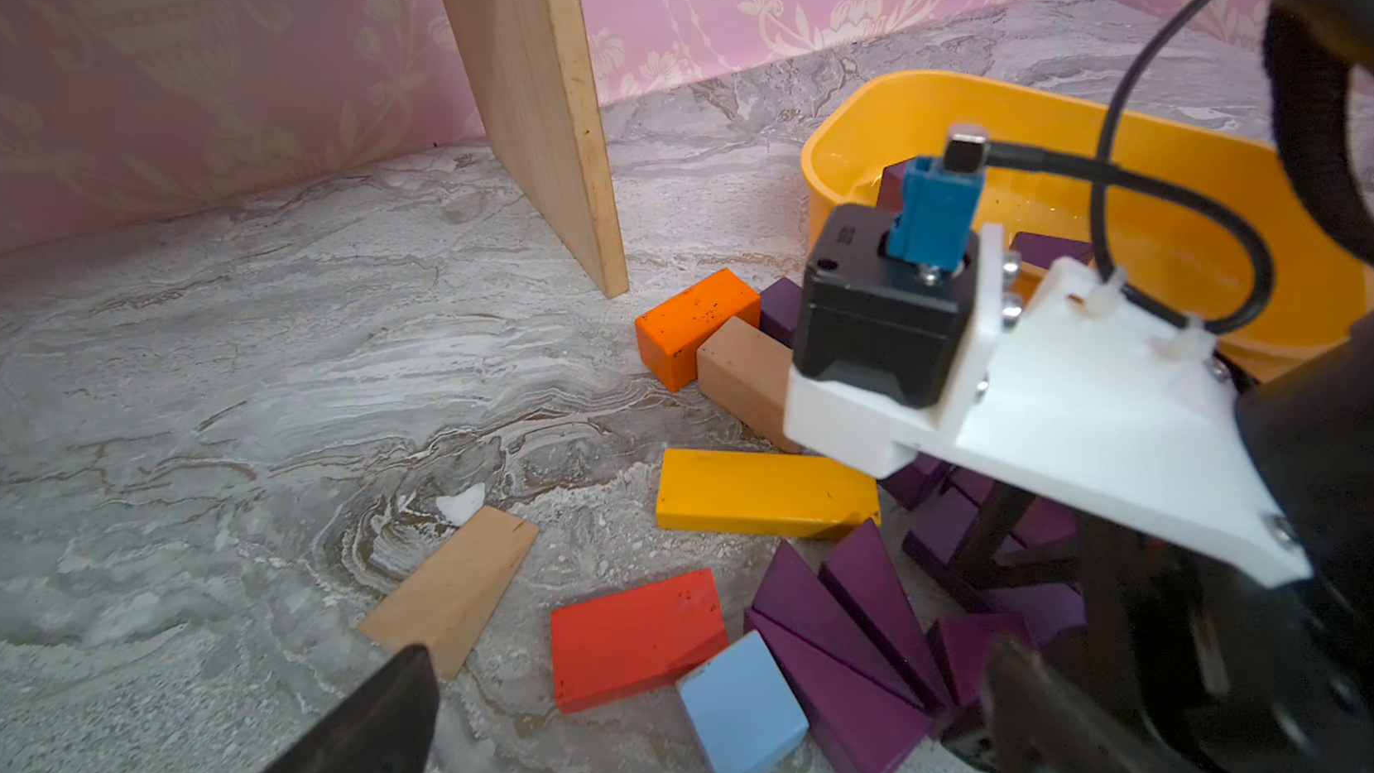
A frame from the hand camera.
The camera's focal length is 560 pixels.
The span of the blue block at (x=742, y=708) from edge to edge is 3.0 cm.
Looking through the camera, the yellow block at (x=726, y=491) is about 23.0 cm away.
Based on the photo, the length of the brick at (x=631, y=639) is estimated at 6.0 cm.
The direct distance between the blue block at (x=742, y=708) and the yellow block at (x=726, y=491) works out to 7.8 cm.
